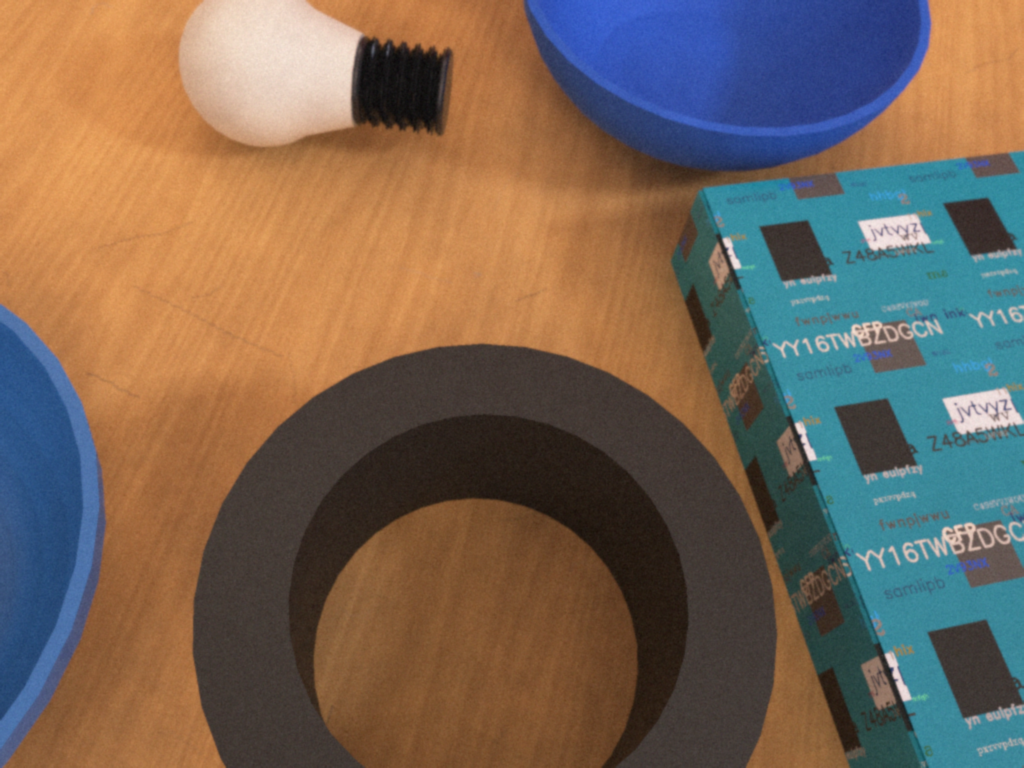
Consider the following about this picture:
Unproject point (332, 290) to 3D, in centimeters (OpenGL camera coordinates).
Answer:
(-5.1, 2.6, -26.5)

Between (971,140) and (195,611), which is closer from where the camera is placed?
(195,611)

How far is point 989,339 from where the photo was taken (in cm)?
23.6

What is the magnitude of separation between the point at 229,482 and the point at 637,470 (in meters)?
0.10

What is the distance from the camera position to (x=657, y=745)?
169 mm

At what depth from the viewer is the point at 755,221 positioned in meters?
0.25

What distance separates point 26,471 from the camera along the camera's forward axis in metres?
0.22

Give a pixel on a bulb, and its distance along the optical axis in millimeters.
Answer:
(305, 74), 258 millimeters

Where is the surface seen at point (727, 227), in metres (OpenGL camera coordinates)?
(0.056, 0.041, -0.246)

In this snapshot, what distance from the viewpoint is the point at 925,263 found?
24.6cm

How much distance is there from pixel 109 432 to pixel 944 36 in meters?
0.31

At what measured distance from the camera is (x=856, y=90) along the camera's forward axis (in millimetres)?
293

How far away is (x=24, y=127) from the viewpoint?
0.930 ft

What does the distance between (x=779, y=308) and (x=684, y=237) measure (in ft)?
0.14

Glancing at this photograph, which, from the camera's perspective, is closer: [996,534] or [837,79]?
[996,534]

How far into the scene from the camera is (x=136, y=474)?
23.5cm

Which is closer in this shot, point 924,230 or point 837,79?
point 924,230

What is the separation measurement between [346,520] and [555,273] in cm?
10.4
